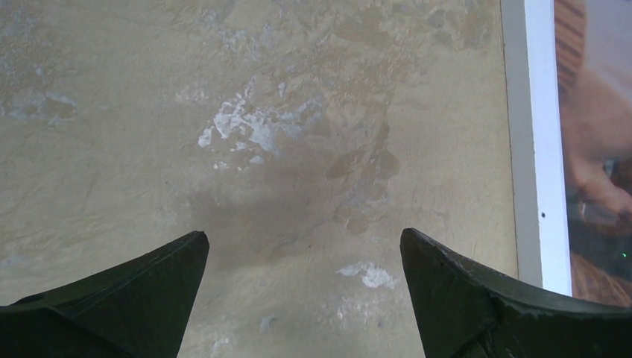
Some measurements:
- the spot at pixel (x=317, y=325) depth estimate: 7.8 inches
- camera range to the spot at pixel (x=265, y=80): 7.7 inches
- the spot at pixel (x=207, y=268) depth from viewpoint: 7.4 inches
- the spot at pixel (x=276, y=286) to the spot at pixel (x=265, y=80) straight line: 4.9 inches
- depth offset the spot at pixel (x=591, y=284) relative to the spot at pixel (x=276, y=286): 1.3 inches
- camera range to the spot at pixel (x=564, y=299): 2.7 inches
